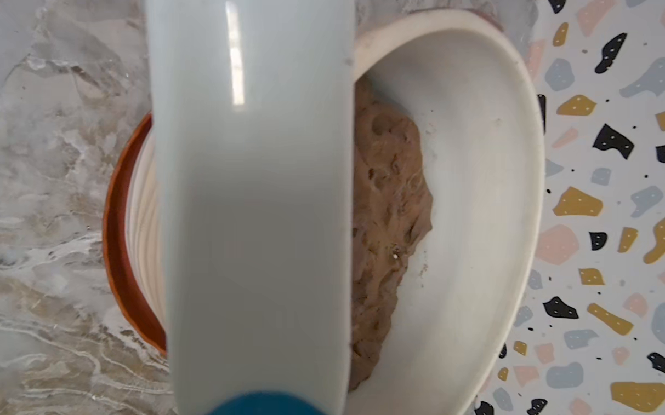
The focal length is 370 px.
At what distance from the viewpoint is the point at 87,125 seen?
8.19 inches

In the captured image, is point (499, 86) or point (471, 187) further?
point (471, 187)

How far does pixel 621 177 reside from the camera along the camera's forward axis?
540 mm

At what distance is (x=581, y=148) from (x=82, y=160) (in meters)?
0.600

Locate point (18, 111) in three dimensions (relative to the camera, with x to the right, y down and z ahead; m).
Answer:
(-0.176, -0.051, 0.183)

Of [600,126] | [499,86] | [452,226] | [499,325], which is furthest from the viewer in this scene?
[600,126]

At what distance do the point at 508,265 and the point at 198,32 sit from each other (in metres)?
0.247

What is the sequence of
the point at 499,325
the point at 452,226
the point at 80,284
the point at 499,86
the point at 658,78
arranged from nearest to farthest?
the point at 499,86 < the point at 80,284 < the point at 499,325 < the point at 452,226 < the point at 658,78

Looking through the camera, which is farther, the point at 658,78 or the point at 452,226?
the point at 658,78

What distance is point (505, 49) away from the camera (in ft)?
0.551

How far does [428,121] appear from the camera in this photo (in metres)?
0.239

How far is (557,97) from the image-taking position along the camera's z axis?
57.5 cm

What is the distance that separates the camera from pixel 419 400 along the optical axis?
0.770 ft

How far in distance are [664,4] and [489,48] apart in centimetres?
46.4

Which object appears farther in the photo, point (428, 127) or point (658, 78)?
point (658, 78)

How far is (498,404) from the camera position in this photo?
70.0cm

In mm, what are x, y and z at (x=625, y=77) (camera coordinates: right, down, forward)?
(345, -144, 523)

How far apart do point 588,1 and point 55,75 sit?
23.82 inches

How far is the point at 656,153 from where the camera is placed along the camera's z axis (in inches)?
20.23

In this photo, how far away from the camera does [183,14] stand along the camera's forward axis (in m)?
0.053

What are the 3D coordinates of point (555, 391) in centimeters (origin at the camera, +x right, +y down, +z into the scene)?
(34.3, 27.4, 63.2)

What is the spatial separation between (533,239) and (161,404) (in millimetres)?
288

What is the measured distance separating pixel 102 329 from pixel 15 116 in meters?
0.137
